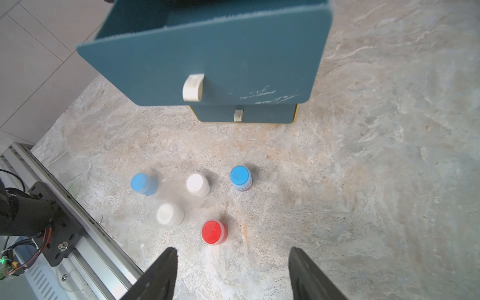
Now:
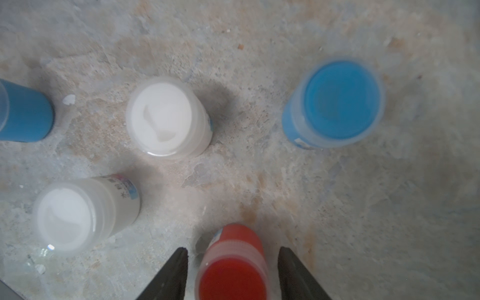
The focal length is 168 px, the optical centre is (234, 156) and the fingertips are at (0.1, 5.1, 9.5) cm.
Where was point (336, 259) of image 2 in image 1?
[255, 232]
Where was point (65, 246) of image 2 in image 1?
[164, 221]
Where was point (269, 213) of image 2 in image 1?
[230, 216]
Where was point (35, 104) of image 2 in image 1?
[152, 182]
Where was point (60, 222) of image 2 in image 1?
[163, 214]
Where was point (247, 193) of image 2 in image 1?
[222, 209]
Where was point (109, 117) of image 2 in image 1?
[176, 185]
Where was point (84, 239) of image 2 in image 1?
[170, 219]
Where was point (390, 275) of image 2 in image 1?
[276, 238]
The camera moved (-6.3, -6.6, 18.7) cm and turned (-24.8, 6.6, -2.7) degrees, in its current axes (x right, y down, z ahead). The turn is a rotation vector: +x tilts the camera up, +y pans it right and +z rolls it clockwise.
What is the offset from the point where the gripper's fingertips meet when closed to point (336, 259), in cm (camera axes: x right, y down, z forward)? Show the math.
Match in image 1: (255, 232)
Lens distortion: small
Without the rotation = (255, 232) rotated by (24.8, -6.6, 2.7) degrees = (233, 155)
Disparity in y = 155 - 259 = -104 px
Pixels from centre = 155 - 156 = -1 px
Depth = (focal length * move down - pixels from centre * move ahead) / disparity = (168 * (-6.6) - (-1) * 18.7) / (-104) = (-1108.8 - (-18.7)) / (-104) = -1090.1 / (-104) = 10.5 cm
Right of the camera ~ 6.4 cm
Down from the camera ~ 6.0 cm
From the fingertips = (right, down, depth) - fingertips = (6.4, 6.0, 10.5) - (0.1, 5.1, 9.5) = (6.3, 0.9, 1.0) cm
Between the fingers? no
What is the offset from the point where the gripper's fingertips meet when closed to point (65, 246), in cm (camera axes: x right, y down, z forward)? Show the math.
Match in image 1: (164, 221)
Lens distortion: small
Without the rotation = (164, 221) rotated by (24.8, -6.6, 2.7) degrees = (144, 143)
Disparity in y = 143 - 246 = -103 px
Pixels from centre = 143 - 156 = -13 px
Depth = (focal length * move down - pixels from centre * move ahead) / disparity = (168 * (-6.6) - (-13) * 18.7) / (-103) = (-1108.8 - (-243.1)) / (-103) = -865.7 / (-103) = 8.4 cm
Right of the camera ~ -8.5 cm
Down from the camera ~ 4.2 cm
From the fingertips = (right, down, depth) - fingertips = (-8.5, 4.2, 8.4) - (0.1, 5.1, 9.5) = (-8.6, -0.9, -1.1) cm
Between the fingers? no
